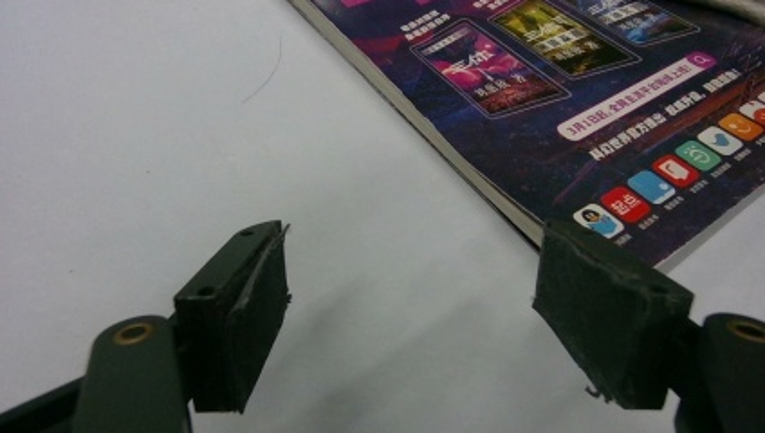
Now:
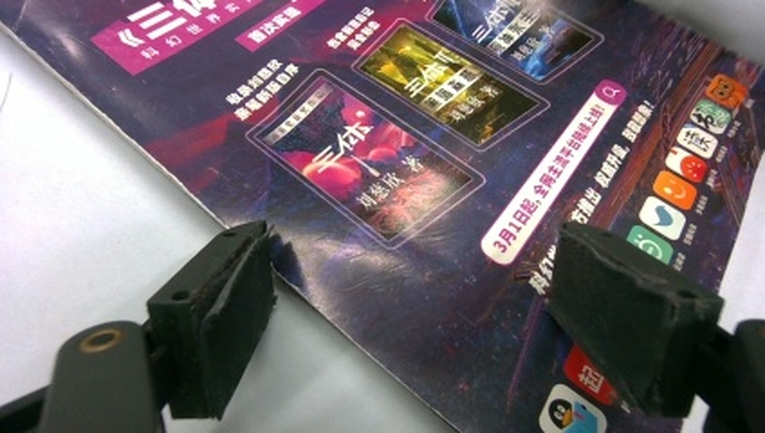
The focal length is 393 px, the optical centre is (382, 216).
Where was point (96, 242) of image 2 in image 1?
[354, 127]
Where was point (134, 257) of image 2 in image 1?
[379, 136]
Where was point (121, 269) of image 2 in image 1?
[372, 142]
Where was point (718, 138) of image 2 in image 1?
out of view
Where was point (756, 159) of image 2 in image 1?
out of view
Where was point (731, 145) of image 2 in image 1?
out of view
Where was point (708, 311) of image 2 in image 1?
on the gripper
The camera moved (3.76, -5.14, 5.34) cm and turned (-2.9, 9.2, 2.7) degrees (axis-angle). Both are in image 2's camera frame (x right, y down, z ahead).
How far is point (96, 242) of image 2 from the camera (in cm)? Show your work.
Match in image 1: (354, 127)
Lens distortion: small
Corrected for the turn = (354, 127) rotated by (2.9, -9.2, -2.7) degrees = (284, 106)
Shift in x = 284 - 96 = 188 px
Pixels from centre = 284 - 382 = -98 px
Depth = (focal length * move right - pixels from centre * move ahead) / shift = (393 * 3.76 - (-98) * 5.34) / 188 = (1477.68 - (-523.32)) / 188 = 2001 / 188 = 10.6 cm
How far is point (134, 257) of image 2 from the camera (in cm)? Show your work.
Match in image 1: (379, 136)
Lens distortion: small
Corrected for the turn = (379, 136) rotated by (2.9, -9.2, -2.7) degrees = (310, 115)
Shift in x = 310 - 134 = 176 px
Pixels from centre = 310 - 382 = -72 px
Depth = (focal length * move right - pixels from centre * move ahead) / shift = (393 * 3.76 - (-72) * 5.34) / 176 = (1477.68 - (-384.48)) / 176 = 1862.16 / 176 = 10.6 cm
